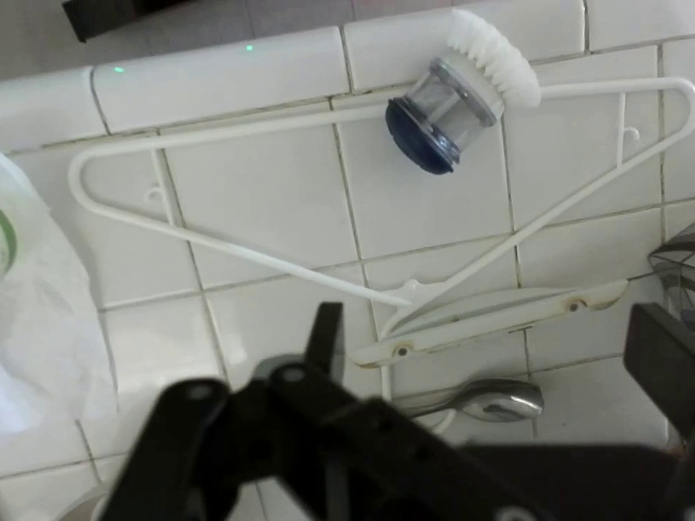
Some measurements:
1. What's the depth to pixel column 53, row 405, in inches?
about 15.5 in
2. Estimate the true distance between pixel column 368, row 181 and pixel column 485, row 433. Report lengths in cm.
about 22.3 cm
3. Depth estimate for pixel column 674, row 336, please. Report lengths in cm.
about 12.9 cm
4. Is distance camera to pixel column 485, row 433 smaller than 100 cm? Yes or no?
yes
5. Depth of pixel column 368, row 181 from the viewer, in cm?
about 36.0 cm
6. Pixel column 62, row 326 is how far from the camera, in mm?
about 377 mm
